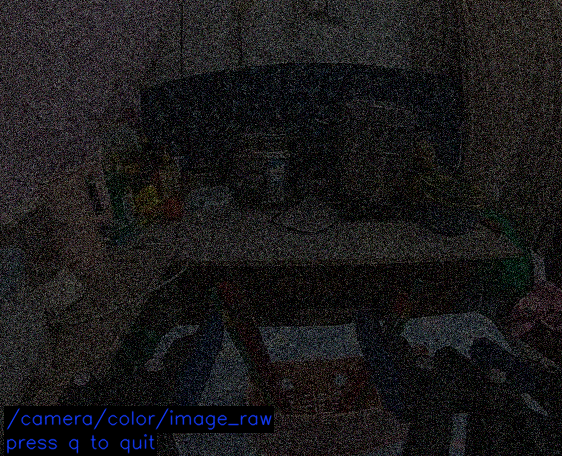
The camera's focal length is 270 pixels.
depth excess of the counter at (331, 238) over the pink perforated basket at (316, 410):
0.448 m
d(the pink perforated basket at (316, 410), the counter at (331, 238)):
0.498 m
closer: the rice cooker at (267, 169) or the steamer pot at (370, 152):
The steamer pot
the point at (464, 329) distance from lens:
0.410 m
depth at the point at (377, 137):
0.708 m
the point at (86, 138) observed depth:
0.747 m
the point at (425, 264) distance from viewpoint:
0.781 m
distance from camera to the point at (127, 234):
0.719 m
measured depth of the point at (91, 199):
0.594 m
